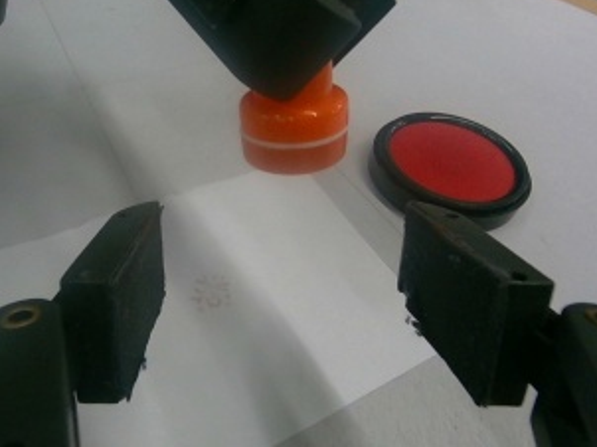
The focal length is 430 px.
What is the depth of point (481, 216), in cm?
17.2
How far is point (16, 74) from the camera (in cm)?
24.7
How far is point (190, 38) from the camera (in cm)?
28.3
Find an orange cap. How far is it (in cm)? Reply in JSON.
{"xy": [295, 127], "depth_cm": 9.0}
